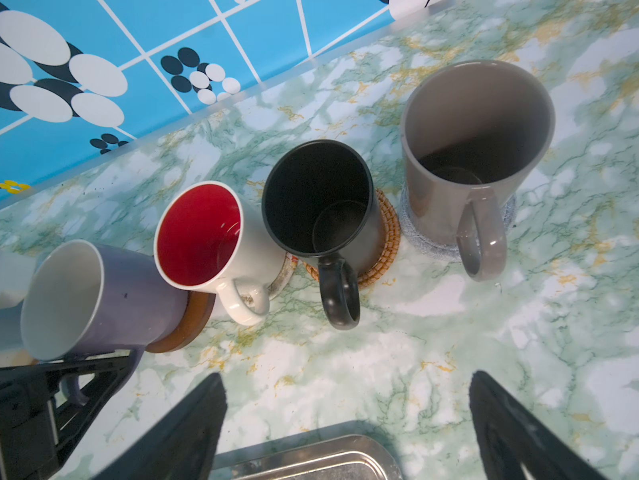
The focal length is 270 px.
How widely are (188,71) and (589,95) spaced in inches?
18.54

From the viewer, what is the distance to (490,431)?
0.246ft

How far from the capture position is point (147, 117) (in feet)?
1.42

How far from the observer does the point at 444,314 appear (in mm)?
227

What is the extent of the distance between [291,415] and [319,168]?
208 millimetres

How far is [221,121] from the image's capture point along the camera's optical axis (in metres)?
0.38

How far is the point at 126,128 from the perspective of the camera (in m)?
0.44

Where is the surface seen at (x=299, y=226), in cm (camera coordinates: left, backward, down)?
(1.6, -24.6, -1.2)

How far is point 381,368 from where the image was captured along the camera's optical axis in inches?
9.21

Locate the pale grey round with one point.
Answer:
[419, 232]

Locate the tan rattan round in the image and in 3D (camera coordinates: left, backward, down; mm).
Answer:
(390, 241), at (-71, -254, 1)

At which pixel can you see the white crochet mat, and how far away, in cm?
(284, 274), 28.1 cm

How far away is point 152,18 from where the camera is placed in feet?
1.06

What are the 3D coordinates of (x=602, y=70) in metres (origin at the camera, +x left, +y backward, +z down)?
(-0.278, -0.232, -0.158)

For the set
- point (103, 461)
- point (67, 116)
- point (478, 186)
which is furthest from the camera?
point (67, 116)

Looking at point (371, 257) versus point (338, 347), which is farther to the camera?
point (338, 347)

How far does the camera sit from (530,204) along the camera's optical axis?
8.87 inches

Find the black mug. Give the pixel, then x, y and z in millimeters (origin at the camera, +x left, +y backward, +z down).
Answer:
(315, 195), at (2, -250, -39)

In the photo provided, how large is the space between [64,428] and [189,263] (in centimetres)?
13.0

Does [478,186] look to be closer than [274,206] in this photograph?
Yes

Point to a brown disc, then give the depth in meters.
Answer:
(194,324), 0.297 meters

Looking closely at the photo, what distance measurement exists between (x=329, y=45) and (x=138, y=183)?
1.063 feet

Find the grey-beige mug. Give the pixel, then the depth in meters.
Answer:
[477,137], 0.195 meters
